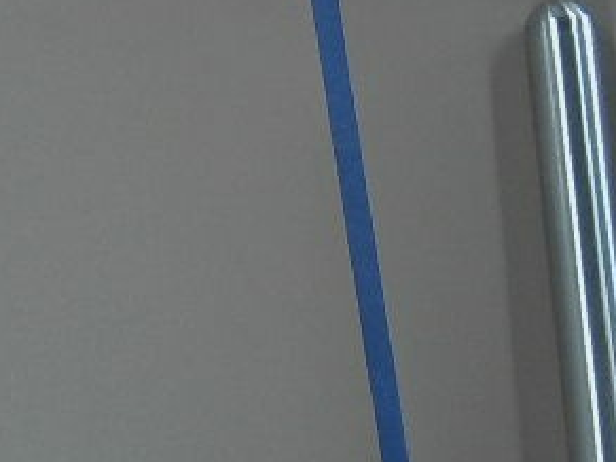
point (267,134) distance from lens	14.2 inches
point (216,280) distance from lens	14.4 inches
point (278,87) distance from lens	14.2 inches
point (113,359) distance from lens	14.4 inches
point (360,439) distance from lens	14.6 inches
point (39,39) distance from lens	14.0 inches
